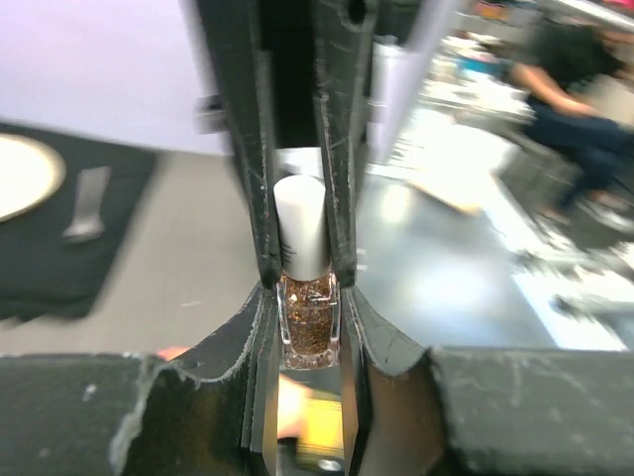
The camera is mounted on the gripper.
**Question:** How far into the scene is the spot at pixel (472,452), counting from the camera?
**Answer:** approximately 0.034 m

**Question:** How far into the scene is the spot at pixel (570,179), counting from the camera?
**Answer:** approximately 2.382 m

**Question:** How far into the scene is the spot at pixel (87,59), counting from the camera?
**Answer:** approximately 0.625 m

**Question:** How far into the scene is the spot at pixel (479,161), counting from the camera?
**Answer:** approximately 0.808 m

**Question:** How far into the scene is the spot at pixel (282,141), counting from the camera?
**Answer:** approximately 0.167 m

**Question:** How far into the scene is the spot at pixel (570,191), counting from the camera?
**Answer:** approximately 2.408 m

